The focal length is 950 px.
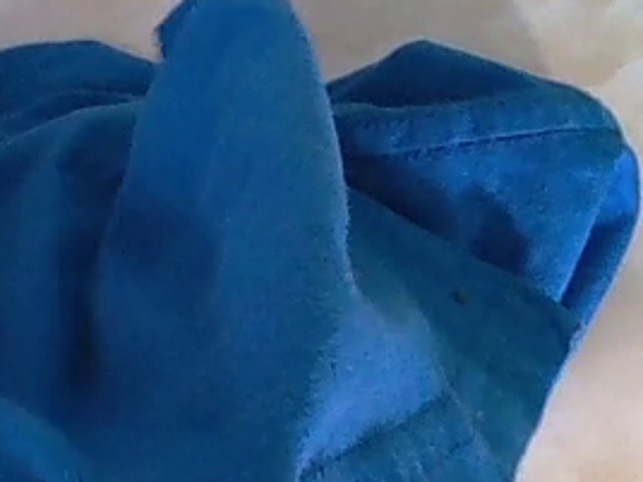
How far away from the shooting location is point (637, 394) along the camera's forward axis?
0.25 m

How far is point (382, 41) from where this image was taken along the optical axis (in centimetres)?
29.1

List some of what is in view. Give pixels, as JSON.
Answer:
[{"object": "blue fabric", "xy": [32, 279]}]

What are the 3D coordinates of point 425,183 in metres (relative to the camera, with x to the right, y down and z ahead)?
(0.025, -0.014, 0.241)

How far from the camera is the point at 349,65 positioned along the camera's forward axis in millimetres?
293

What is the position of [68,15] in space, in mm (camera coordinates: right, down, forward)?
(-90, -80, 327)

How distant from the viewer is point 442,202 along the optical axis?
0.24 metres

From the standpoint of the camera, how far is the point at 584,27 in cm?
27.6

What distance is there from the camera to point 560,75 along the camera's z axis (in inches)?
10.80

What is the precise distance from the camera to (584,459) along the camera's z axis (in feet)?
0.81

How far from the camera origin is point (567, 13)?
27.8 cm
